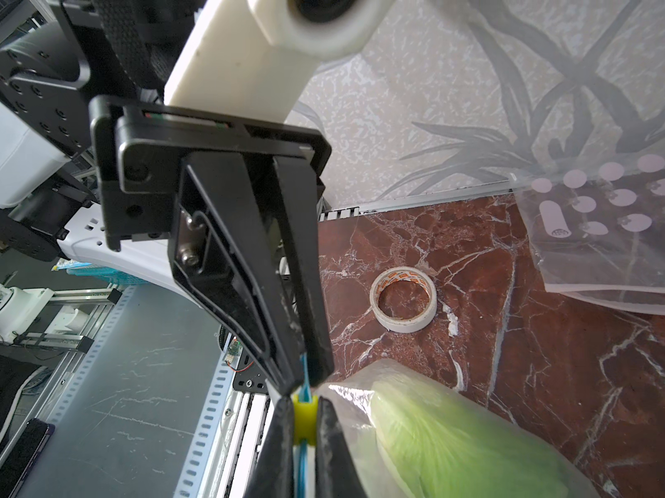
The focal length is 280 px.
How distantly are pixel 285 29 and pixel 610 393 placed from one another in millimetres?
431

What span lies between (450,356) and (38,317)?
1.026m

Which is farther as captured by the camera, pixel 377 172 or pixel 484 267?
pixel 377 172

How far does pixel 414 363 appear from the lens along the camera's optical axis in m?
0.387

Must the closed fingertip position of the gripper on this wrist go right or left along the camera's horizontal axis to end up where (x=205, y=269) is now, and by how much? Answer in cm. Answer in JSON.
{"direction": "left", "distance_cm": 4.6}

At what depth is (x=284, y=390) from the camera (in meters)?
0.091

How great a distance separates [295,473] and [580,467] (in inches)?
14.06

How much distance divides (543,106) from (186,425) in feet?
2.411

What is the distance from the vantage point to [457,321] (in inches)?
15.95

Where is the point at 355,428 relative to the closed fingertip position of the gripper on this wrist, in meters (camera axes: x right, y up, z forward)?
(0.034, -0.131, 0.215)

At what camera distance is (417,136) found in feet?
1.771

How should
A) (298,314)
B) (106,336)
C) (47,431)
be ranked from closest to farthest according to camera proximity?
1. (298,314)
2. (47,431)
3. (106,336)

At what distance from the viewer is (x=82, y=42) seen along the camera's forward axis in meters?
0.134

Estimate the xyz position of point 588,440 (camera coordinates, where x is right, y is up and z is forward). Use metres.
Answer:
(0.249, -0.176, 0.305)

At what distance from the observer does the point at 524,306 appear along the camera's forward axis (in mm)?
394

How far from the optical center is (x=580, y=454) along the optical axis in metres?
0.300

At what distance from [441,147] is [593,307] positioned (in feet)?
1.052

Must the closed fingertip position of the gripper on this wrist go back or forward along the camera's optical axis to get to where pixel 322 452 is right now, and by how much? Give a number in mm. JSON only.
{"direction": "back", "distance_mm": 24}

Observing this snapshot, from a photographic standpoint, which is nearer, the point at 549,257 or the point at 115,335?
the point at 549,257

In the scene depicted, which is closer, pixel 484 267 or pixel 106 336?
pixel 484 267

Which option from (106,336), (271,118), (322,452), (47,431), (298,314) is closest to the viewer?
(322,452)

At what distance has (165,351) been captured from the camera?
513 mm

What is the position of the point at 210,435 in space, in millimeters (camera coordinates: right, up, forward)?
(-183, -261, 398)

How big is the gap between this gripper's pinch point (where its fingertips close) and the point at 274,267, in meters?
0.046

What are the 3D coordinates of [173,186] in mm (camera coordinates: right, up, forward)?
(-60, 22, 98)

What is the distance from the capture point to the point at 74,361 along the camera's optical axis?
57.2 cm

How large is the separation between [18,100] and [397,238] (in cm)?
48.2
